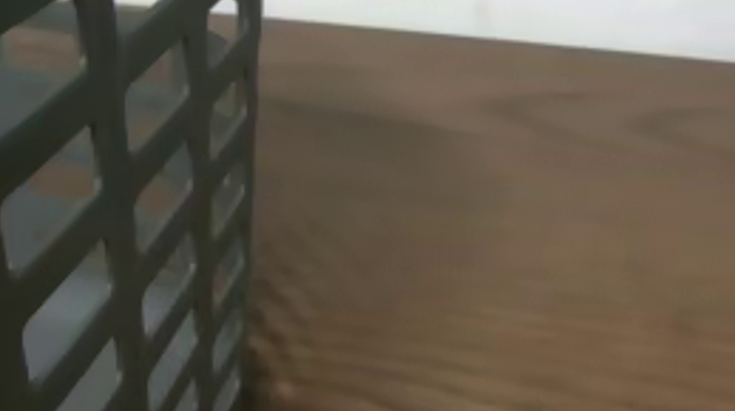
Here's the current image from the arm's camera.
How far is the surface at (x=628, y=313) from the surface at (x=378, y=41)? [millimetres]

285 millimeters

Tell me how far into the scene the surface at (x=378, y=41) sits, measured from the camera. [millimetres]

590 millimeters

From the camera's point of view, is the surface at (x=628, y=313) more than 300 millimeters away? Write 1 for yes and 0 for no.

1

